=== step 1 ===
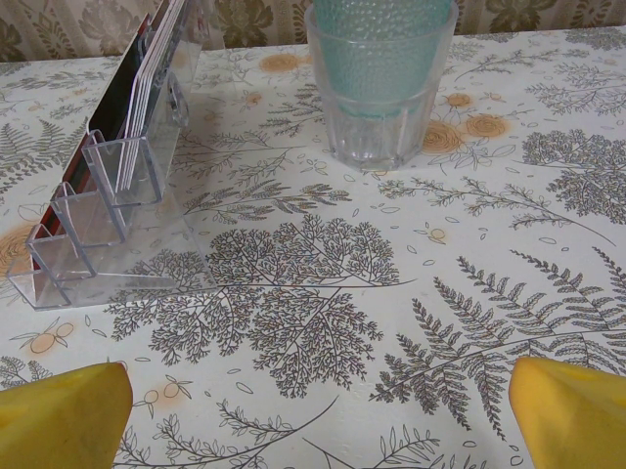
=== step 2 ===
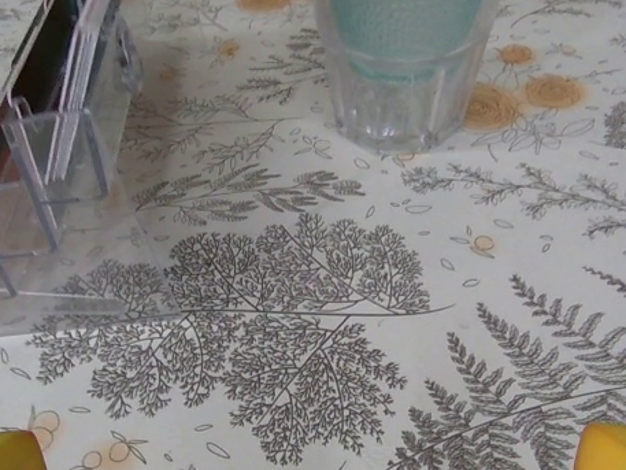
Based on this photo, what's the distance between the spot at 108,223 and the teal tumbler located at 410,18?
13.4 cm
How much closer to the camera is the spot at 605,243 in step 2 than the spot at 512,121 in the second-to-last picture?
6.4 cm
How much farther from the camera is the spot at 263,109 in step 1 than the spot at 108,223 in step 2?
13.6 cm
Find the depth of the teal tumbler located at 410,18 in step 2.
20.4 cm
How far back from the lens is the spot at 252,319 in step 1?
19.2 cm
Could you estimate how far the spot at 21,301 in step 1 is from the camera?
20.9 cm
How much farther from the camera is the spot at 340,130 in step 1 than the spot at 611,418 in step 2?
7.5 cm
